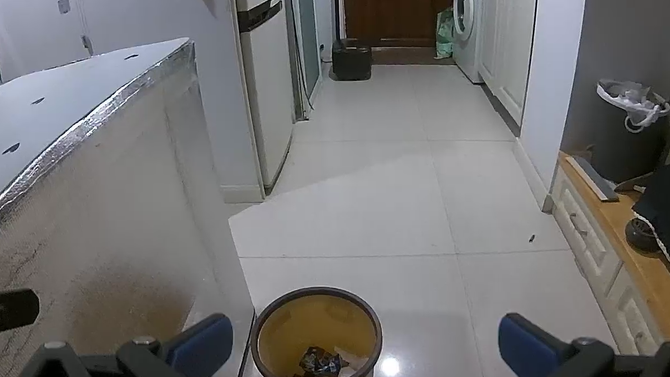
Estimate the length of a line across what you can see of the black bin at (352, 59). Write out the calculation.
Actual size ≈ 25.4 cm
Opposite edges: (332, 59), (371, 59)
Size in pixels = 371 - 332 = 39 px
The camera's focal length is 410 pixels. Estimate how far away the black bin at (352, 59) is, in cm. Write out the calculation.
Depth = focal length * actual size / size in pixels = 410 * 25.4 / 39 = 267.0 cm
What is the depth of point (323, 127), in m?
2.040
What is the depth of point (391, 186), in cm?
160.7
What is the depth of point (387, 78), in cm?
266.6
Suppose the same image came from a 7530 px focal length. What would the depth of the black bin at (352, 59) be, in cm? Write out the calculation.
Depth = focal length * actual size / size in pixels = 7530 * 25.4 / 39 = 4904.2 cm
